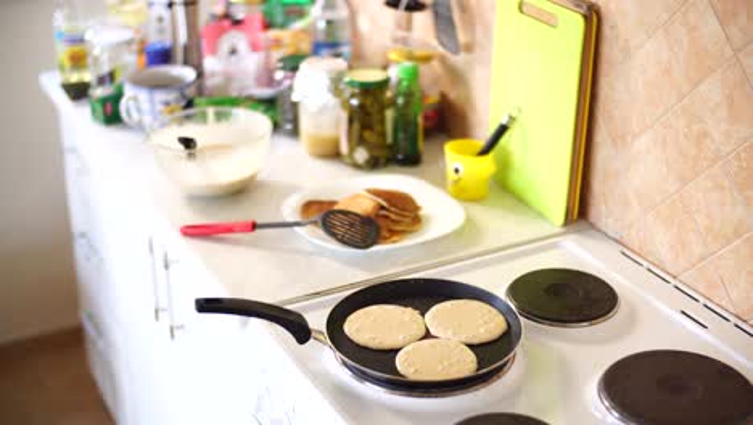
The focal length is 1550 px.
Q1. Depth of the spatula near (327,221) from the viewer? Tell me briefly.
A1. 2.28 meters.

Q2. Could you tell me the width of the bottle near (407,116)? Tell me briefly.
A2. 0.04 meters

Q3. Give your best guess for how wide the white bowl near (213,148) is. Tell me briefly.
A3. Maybe 0.18 meters.

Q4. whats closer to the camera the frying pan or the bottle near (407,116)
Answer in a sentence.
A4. The closer one is the frying pan.

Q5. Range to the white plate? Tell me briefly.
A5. Around 2.43 meters.

